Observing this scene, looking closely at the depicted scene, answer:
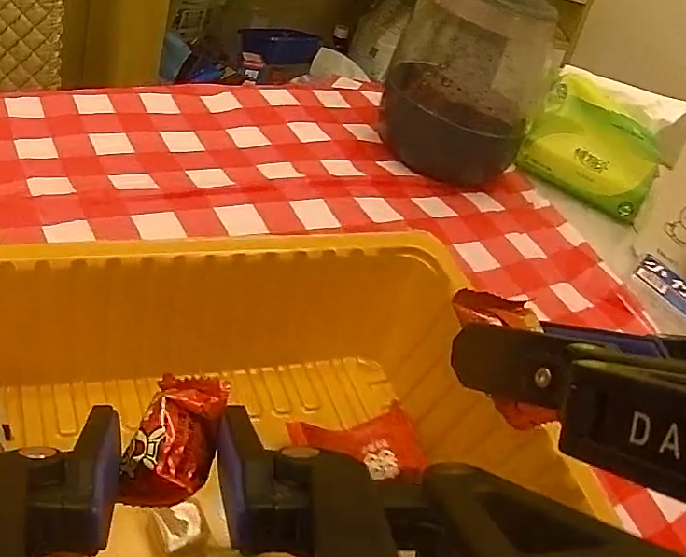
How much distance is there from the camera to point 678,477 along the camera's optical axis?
11.2 centimetres

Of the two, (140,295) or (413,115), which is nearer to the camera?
(140,295)

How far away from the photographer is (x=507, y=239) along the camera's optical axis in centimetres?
52.9

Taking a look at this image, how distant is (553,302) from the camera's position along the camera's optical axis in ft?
1.59

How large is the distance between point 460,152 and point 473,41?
8.8cm

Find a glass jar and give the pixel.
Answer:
(466, 83)

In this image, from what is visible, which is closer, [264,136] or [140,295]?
[140,295]

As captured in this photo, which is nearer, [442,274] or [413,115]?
[442,274]

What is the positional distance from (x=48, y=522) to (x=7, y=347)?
0.729ft

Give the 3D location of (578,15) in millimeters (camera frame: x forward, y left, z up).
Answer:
(1344, -523, 535)

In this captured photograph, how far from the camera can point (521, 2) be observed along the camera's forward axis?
492 millimetres

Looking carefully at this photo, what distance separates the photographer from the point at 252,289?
1.076 feet

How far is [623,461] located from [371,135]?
19.44 inches

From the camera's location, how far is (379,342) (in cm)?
37.6

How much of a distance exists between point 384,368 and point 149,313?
0.13 metres

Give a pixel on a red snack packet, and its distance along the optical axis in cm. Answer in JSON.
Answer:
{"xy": [162, 466], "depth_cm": 13.4}

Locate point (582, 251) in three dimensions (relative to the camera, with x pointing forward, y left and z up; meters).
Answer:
(0.541, -0.196, 0.020)

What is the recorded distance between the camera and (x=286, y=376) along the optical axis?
35.5cm

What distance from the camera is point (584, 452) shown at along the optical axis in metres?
0.13

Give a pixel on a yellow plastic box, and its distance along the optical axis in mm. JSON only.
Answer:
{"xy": [172, 253], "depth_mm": 301}
